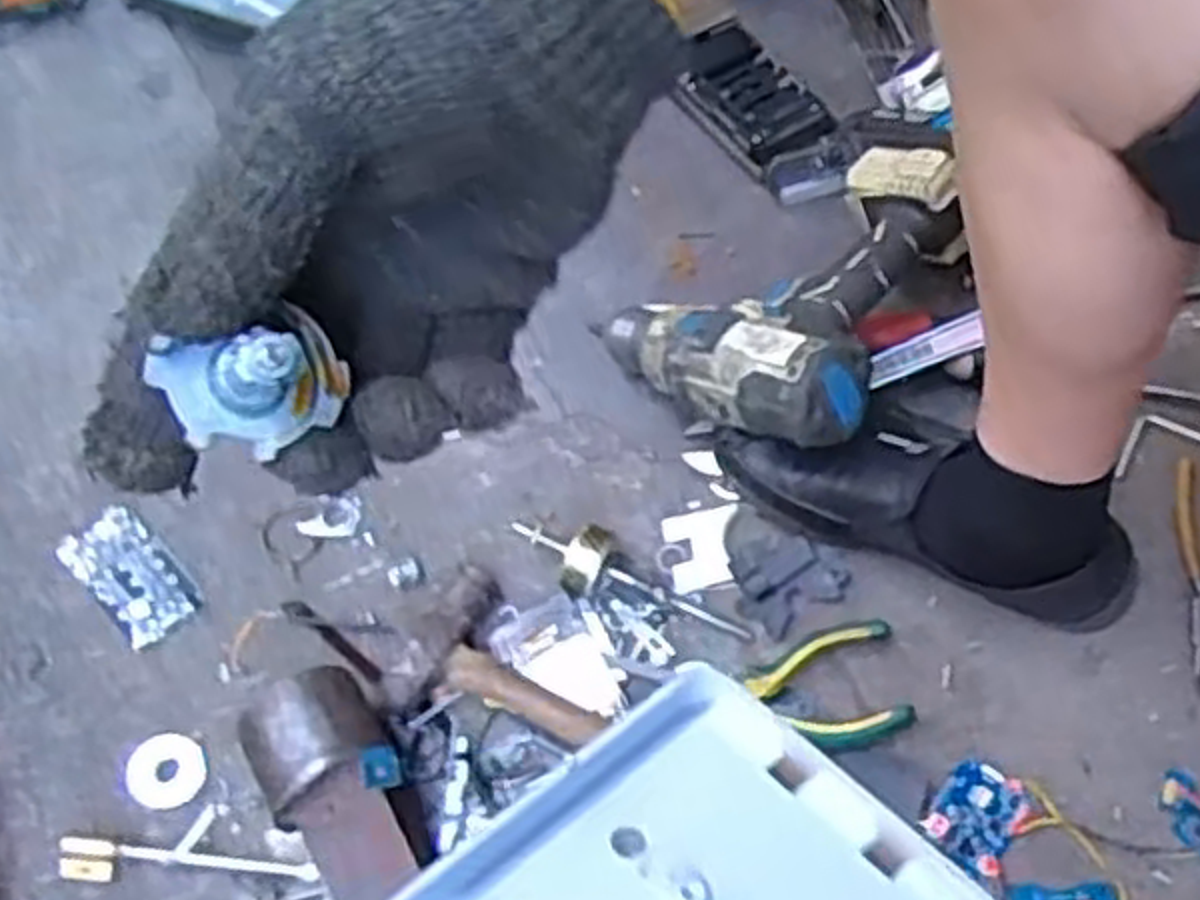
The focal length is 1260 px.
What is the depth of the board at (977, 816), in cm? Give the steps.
Edge pixels: (1003, 772), (950, 860)
True size ≈ 5.5 cm
Size in pixels = √((1003 − 950)² + (860 − 772)²) = 103 px
Depth = focal length × true size ÷ size in pixels = 1260 × 5.5 ÷ 103 = 67.3 cm
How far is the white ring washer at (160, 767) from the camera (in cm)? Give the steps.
Edge pixels: (123, 772), (208, 772)
True size ≈ 5.1 cm
Size in pixels = 208 − 123 = 85 px
Depth = focal length × true size ÷ size in pixels = 1260 × 5.1 ÷ 85 = 75.6 cm
